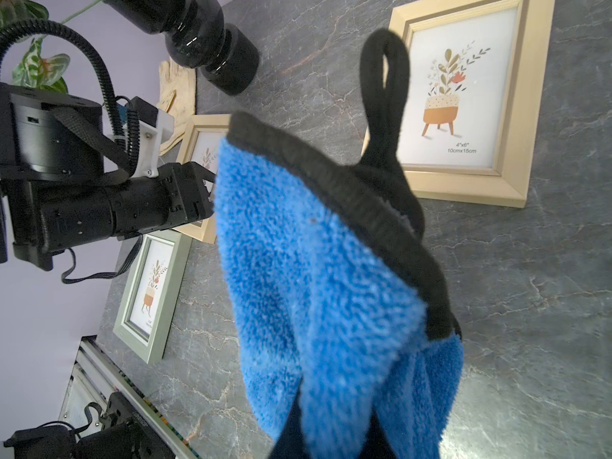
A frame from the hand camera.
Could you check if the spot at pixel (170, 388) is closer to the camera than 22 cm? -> No.
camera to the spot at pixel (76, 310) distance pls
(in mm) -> About 603 mm.
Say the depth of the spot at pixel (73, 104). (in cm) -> About 20.2 cm.
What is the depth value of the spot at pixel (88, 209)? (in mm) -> About 232 mm.
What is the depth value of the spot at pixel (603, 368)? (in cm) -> About 15.3 cm.
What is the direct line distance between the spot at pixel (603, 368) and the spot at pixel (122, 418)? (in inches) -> About 24.0 in.
